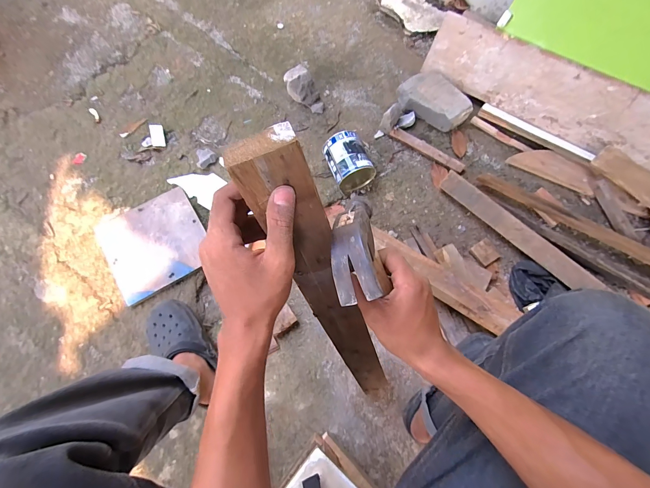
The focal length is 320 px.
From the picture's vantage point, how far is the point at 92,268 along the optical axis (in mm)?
844

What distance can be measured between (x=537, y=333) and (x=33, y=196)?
1.250 meters

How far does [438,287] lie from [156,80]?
43.63 inches

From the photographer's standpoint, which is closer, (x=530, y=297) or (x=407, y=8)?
(x=530, y=297)

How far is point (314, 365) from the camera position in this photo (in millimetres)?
759

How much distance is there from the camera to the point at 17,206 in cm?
90.4

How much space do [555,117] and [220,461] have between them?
1120mm

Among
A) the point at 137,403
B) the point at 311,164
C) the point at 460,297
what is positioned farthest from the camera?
the point at 311,164

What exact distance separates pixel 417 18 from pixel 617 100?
669 mm

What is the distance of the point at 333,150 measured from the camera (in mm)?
863

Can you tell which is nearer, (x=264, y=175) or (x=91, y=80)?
(x=264, y=175)

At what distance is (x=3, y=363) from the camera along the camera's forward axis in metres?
0.775

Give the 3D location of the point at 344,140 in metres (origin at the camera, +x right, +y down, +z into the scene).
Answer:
(0.052, -0.280, 0.857)

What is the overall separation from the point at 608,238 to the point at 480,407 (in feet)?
2.645

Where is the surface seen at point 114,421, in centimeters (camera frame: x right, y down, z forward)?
(-24.6, 20.7, 37.0)

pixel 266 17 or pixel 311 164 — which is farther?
pixel 266 17

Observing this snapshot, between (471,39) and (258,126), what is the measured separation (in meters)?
0.678

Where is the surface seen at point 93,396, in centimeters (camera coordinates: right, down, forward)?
(-30.7, 20.3, 42.0)

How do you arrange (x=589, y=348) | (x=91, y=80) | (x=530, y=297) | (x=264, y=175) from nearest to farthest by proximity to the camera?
(x=264, y=175)
(x=589, y=348)
(x=530, y=297)
(x=91, y=80)

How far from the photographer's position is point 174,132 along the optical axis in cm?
99.1

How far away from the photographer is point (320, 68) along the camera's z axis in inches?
41.87

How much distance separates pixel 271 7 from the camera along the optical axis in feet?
3.789

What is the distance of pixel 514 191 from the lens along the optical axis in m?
0.860
